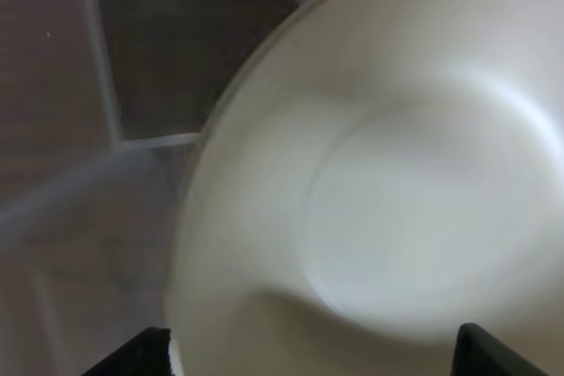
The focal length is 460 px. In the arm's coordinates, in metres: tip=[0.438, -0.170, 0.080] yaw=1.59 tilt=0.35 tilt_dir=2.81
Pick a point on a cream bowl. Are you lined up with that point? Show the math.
Cream bowl: pixel (439, 202)
Where the gripper would land: (273, 246)
Error right in the image ≈ 0.061 m
Error up in the image ≈ 0.020 m
Image right, in the arm's axes = (cos(yaw), sin(yaw)) = (cos(1.59), sin(1.59)) = (-0.019, 1.000)
Image up, in the arm's axes = (-sin(yaw), cos(yaw)) = (-1.000, -0.019)
Move = error right × image right + error up × image up = 0.061 × (-0.019, 1.000) + 0.020 × (-1.000, -0.019) = (-0.021, 0.061) m
Goal = tip + move = (0.438, -0.170) + (-0.021, 0.061) = (0.417, -0.109) m
Distance to move = √((-0.021)² + 0.061²) = 0.065 m
Lined up (within 0.02 m)? 0.065 ≥ 0.02, so no
